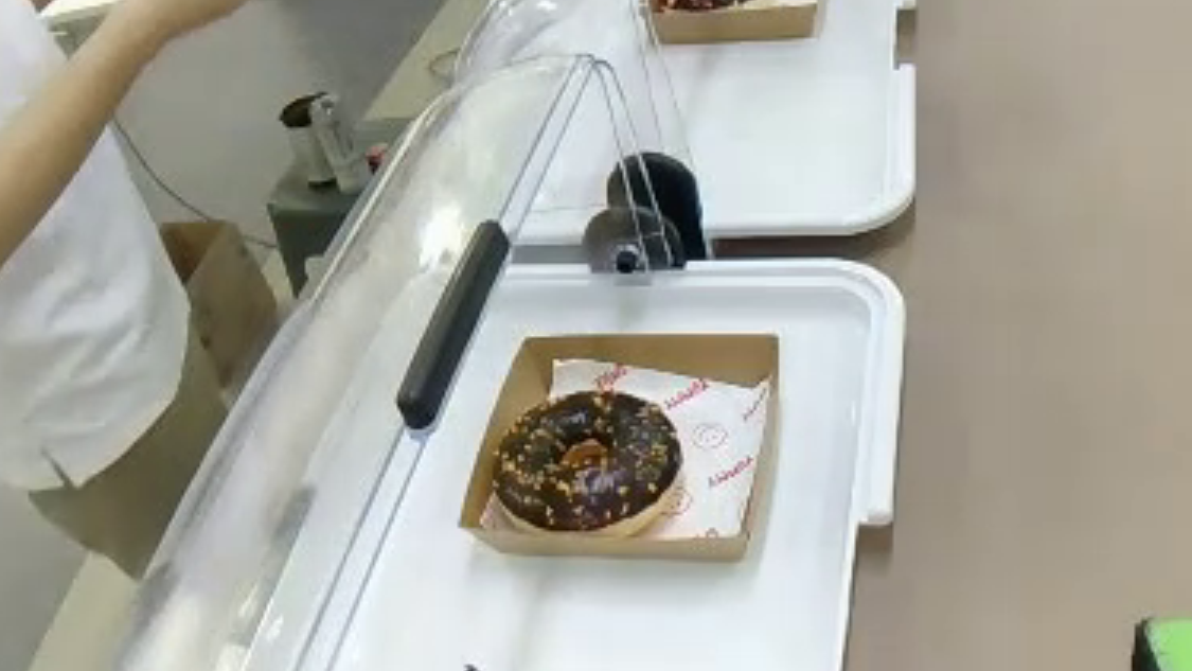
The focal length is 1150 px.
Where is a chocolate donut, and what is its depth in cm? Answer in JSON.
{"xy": [592, 459], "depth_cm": 55.5}
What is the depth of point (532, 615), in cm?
52.4
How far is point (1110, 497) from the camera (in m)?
0.530
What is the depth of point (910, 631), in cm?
49.4
